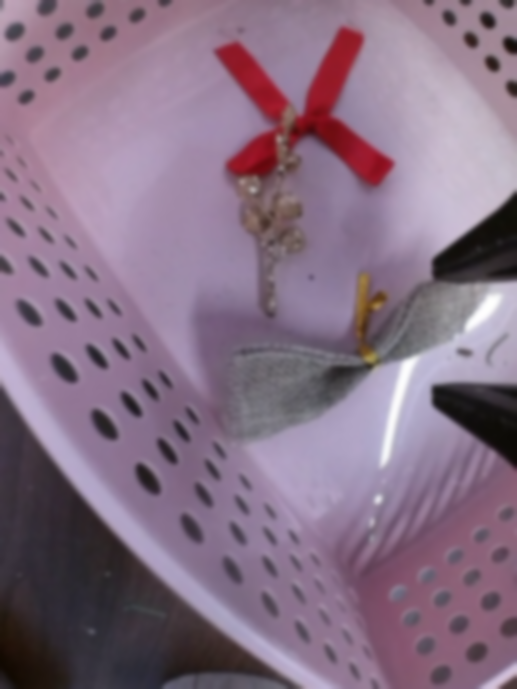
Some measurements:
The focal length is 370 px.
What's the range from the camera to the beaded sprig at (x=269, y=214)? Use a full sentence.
From where the picture was taken, the beaded sprig at (x=269, y=214) is about 0.129m away.
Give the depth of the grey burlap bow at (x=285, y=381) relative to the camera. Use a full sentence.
From the lens, the grey burlap bow at (x=285, y=381) is about 0.118m away.
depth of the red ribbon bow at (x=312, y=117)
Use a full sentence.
The red ribbon bow at (x=312, y=117) lies at roughly 0.128m from the camera.
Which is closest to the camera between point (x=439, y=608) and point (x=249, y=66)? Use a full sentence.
Weighing point (x=439, y=608) against point (x=249, y=66) for camera distance, the nearer is point (x=439, y=608).
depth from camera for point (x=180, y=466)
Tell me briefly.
The scene depth at point (x=180, y=466) is 0.088m.
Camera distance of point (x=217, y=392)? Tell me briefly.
The picture puts point (x=217, y=392) at a depth of 0.139m.
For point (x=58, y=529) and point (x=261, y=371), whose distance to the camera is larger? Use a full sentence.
Comparing point (x=58, y=529) with point (x=261, y=371), the object at greater depth is point (x=58, y=529).
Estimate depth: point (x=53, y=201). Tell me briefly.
The distance from the camera to point (x=53, y=201) is 0.119m.
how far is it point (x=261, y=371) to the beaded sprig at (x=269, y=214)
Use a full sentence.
As the crow flies, point (x=261, y=371) to the beaded sprig at (x=269, y=214) is 0.058m.
